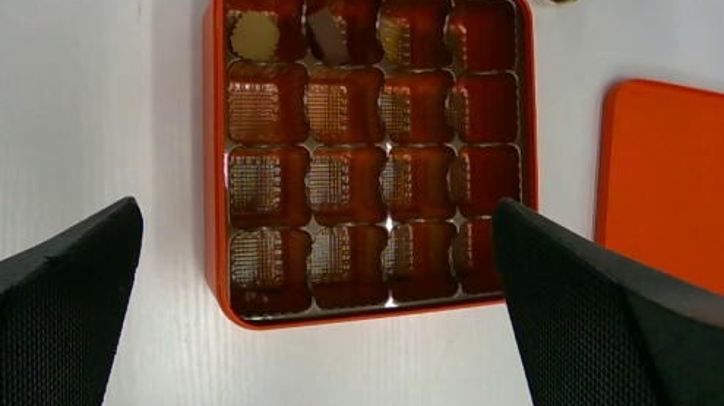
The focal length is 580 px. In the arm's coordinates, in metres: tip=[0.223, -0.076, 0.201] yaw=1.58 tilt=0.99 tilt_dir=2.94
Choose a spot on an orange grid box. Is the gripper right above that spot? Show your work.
Orange grid box: pixel (364, 305)
Where the gripper would land: (233, 206)
Gap right in the picture ≈ 0.069 m
Gap up in the picture ≈ -0.052 m
Picture right, in the arm's axes = (cos(yaw), sin(yaw)) = (cos(1.58), sin(1.58)) = (-0.009, 1.000)
Picture up, in the arm's axes = (-sin(yaw), cos(yaw)) = (-1.000, -0.009)
Move = gap right × picture right + gap up × picture up = 0.069 × (-0.009, 1.000) + (-0.052) × (-1.000, -0.009) = (0.051, 0.069) m
Target = tip + move = (0.223, -0.076) + (0.051, 0.069) = (0.274, -0.007) m
Length of the move = √(0.051² + 0.069²) = 0.086 m
Lined up (within 0.02 m)? 0.086 ≥ 0.02, so no
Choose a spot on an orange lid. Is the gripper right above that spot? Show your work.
Orange lid: pixel (695, 189)
Where the gripper would land: (233, 206)
Gap right in the picture ≈ 0.360 m
Gap up in the picture ≈ 0.010 m
Picture right, in the arm's axes = (cos(yaw), sin(yaw)) = (cos(1.58), sin(1.58)) = (-0.009, 1.000)
Picture up, in the arm's axes = (-sin(yaw), cos(yaw)) = (-1.000, -0.009)
Move = gap right × picture right + gap up × picture up = 0.360 × (-0.009, 1.000) + 0.010 × (-1.000, -0.009) = (-0.013, 0.360) m
Target = tip + move = (0.223, -0.076) + (-0.013, 0.360) = (0.210, 0.284) m
Length of the move = √((-0.013)² + 0.360²) = 0.360 m
Lined up (within 0.02 m)? 0.360 ≥ 0.02, so no
